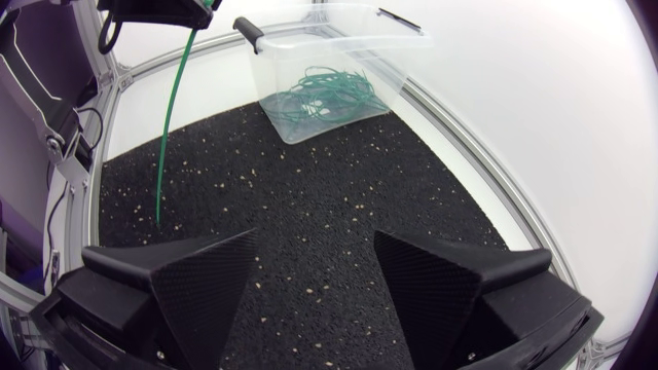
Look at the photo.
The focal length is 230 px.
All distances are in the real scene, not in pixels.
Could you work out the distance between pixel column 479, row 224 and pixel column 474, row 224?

About 1.2 centimetres.

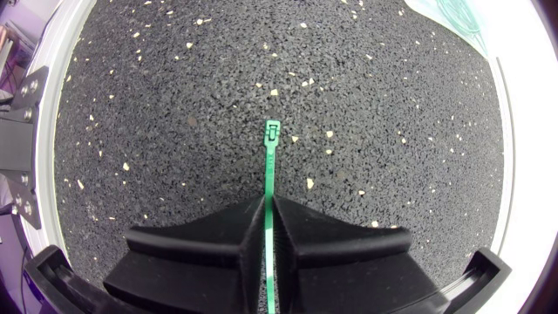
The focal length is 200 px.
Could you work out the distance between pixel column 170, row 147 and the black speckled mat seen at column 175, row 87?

About 3.9 centimetres.

